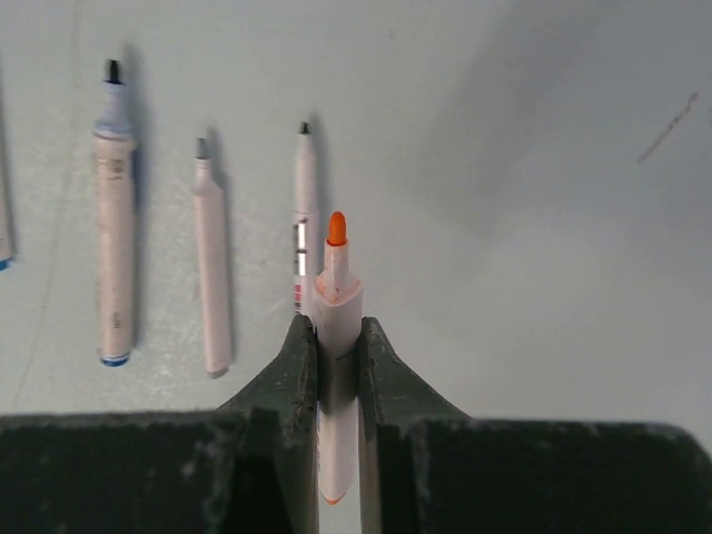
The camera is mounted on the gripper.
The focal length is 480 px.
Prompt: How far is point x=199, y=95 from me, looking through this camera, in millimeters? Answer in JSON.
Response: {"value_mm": 173}

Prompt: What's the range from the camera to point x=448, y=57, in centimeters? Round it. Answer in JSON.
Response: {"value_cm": 16}

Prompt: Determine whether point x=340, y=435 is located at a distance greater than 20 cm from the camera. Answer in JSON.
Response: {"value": false}

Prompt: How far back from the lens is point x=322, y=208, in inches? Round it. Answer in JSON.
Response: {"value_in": 7}

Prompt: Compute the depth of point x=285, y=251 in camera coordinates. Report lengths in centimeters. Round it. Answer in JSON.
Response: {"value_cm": 20}

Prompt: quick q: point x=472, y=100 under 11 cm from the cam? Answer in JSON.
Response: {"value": false}

